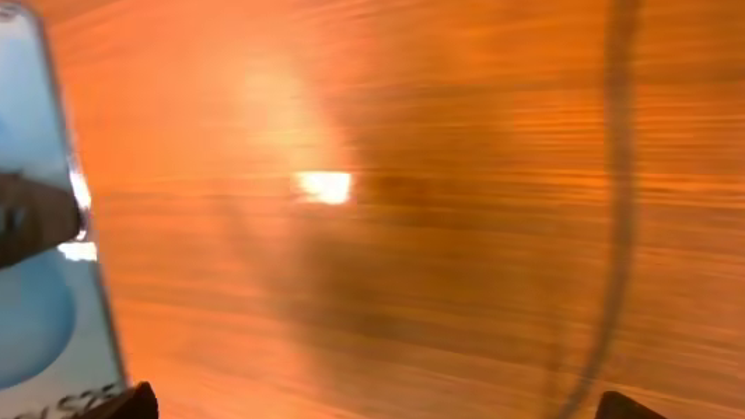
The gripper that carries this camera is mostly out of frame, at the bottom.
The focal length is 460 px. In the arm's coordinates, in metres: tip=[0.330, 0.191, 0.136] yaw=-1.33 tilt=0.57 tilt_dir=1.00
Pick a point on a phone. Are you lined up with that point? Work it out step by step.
Phone: pixel (25, 356)
Going straight down, the gripper lands at: (492, 308)
Gap right in the picture ≈ -0.123 m
Gap up in the picture ≈ -0.003 m
Picture right, in the arm's axes = (cos(yaw), sin(yaw)) = (cos(-1.33), sin(-1.33)) = (0.238, -0.971)
Picture up, in the arm's axes = (-sin(yaw), cos(yaw)) = (0.971, 0.238)
Move = gap right × picture right + gap up × picture up = -0.123 × (0.238, -0.971) + (-0.003) × (0.971, 0.238) = (-0.032, 0.119) m
Target = tip + move = (0.330, 0.191) + (-0.032, 0.119) = (0.298, 0.310) m
Distance to move = √((-0.032)² + 0.119²) = 0.123 m
Lined up (within 0.02 m)? 0.123 ≥ 0.02, so no
